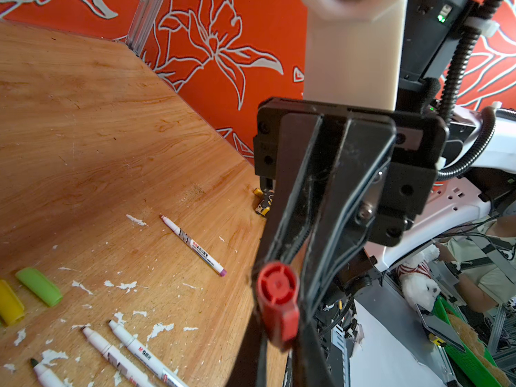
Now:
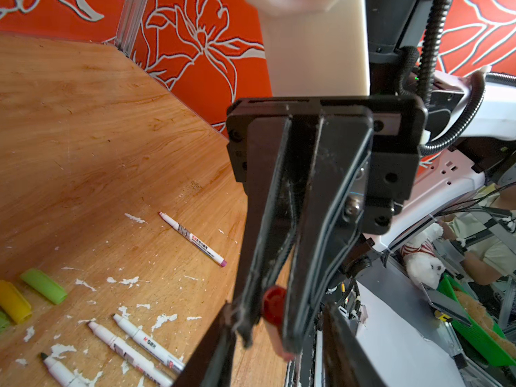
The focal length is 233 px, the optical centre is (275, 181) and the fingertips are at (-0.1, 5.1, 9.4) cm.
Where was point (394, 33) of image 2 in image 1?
[421, 64]
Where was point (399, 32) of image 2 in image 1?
[425, 63]
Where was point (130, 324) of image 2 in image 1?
[126, 331]
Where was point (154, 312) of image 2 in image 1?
[150, 321]
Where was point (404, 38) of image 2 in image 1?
[429, 70]
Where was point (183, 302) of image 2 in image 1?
[180, 311]
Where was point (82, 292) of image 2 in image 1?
[78, 294]
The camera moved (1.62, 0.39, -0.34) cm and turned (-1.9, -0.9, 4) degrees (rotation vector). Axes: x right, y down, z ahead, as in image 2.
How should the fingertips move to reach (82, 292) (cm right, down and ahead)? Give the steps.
In image 1: (78, 294)
Lens distortion: small
With the camera's turn undone = (78, 294) rotated by (1.9, 0.9, -4) degrees = (95, 296)
Disparity in x = 95 − 82 = 13 px
Pixels from centre = 95 − 275 = -180 px
Depth = (focal length × move right − pixels from centre × move ahead) ÷ disparity = (233 × 1.62 − (-180) × (-0.34)) ÷ 13 = (377.46 − 61.2) ÷ 13 = 316.26 ÷ 13 = 24.3 cm
Right of the camera ≈ -20.2 cm
Down from the camera ≈ 10.9 cm
Offset = (right, down, depth) − fingertips = (-20.2, 10.9, 24.3) − (-0.1, 5.1, 9.4) = (-20.1, 5.8, 14.9) cm
Between the fingers? no
